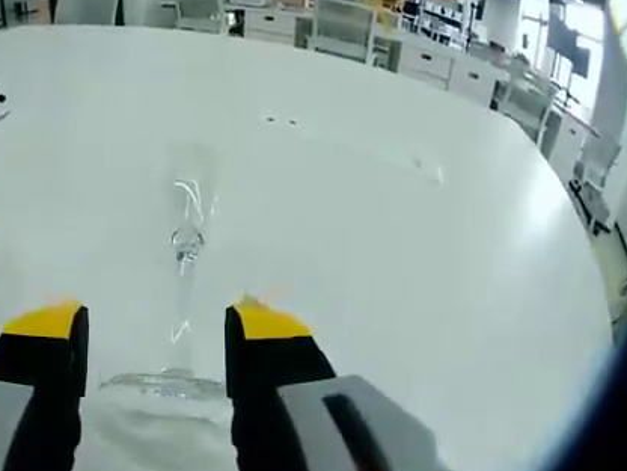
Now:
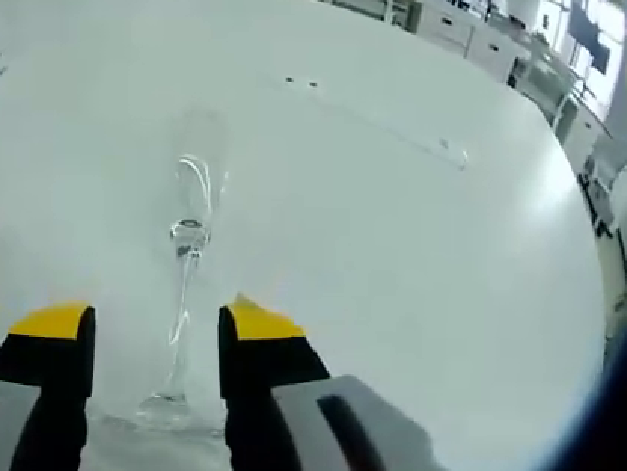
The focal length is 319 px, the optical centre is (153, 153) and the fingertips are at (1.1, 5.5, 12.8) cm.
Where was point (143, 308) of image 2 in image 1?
[147, 305]
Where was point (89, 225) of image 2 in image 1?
[94, 240]
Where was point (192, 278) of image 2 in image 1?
[189, 279]
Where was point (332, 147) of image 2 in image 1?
[313, 171]
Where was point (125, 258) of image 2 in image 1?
[128, 265]
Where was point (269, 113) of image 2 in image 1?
[254, 146]
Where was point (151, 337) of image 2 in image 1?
[153, 334]
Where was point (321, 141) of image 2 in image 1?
[303, 167]
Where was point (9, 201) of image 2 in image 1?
[18, 222]
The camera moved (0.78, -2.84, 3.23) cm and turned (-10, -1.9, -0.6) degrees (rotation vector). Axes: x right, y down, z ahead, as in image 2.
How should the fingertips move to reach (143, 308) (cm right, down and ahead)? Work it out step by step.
Match in image 1: (147, 305)
Lens distortion: noticeable, but triangulation still works here
Without the rotation = (147, 305) rotated by (10, 1.9, 0.6) degrees = (156, 241)
Disparity in y = 241 - 308 = -67 px
Pixels from centre = 241 - 153 = 88 px
Depth = (focal length * move down - pixels from centre * move ahead) / disparity = (319 * (-2.84) - 88 * 3.23) / (-67) = (-905.96 - 284.24) / (-67) = -1190.2 / (-67) = 17.8 cm
Right of the camera ~ -0.6 cm
Down from the camera ~ 9.5 cm
Offset = (right, down, depth) - fingertips = (-0.6, 9.5, 17.8) - (1.1, 5.5, 12.8) = (-1.7, 4.0, 5.0) cm
Between the fingers? no
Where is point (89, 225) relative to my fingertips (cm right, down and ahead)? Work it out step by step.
Match in image 1: (94, 240)
Lens distortion: small
Without the rotation = (94, 240) rotated by (10, 1.9, 0.6) degrees = (106, 181)
Disparity in y = 181 - 225 = -44 px
Pixels from centre = 181 - 153 = 28 px
Depth = (focal length * move down - pixels from centre * move ahead) / disparity = (319 * (-2.84) - 28 * 3.23) / (-44) = (-905.96 - 90.44) / (-44) = -996.4 / (-44) = 22.6 cm
Right of the camera ~ -4.6 cm
Down from the camera ~ 5.3 cm
Offset = (right, down, depth) - fingertips = (-4.6, 5.3, 22.6) - (1.1, 5.5, 12.8) = (-5.7, -0.2, 9.8) cm
Between the fingers? no
